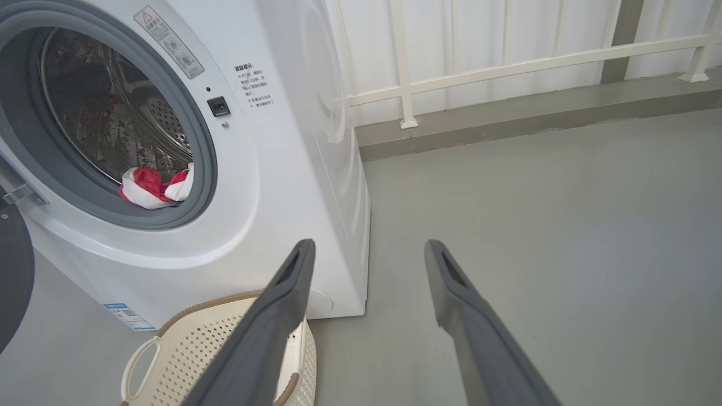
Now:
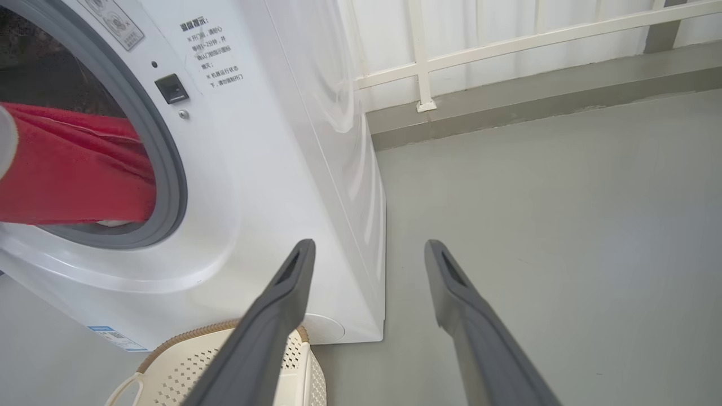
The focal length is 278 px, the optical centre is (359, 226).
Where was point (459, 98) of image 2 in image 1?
[438, 118]
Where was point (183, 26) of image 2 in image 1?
[236, 68]
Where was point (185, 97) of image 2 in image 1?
[227, 112]
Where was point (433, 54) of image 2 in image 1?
[416, 78]
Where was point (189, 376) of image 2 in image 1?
[197, 345]
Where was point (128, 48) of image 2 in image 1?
[190, 77]
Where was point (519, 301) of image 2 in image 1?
[477, 285]
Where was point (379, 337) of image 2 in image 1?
[361, 311]
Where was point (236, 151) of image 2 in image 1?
[261, 152]
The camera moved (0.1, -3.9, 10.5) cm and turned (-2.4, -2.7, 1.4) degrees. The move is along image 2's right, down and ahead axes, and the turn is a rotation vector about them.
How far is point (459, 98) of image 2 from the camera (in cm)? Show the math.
Match in image 1: (438, 118)
Lens distortion: small
Without the rotation = (438, 118) rotated by (2.4, 2.7, -1.4) degrees = (451, 101)
Shift in x = 451 − 459 = -8 px, too small to triangulate
Depth by eye ≈ 111.1 cm
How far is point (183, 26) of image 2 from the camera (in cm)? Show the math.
Match in image 1: (236, 68)
Lens distortion: small
Without the rotation = (236, 68) rotated by (2.4, 2.7, -1.4) degrees = (245, 59)
Shift in x = 245 − 183 = 62 px
Pixels from centre = 245 − 359 = -114 px
Depth = (focal length × move right − pixels from centre × move ahead) ÷ shift = (278 × 0.1 − (-114) × 10.5) ÷ 62 = (27.8 − (-1197)) ÷ 62 = 1224.8 ÷ 62 = 19.8 cm
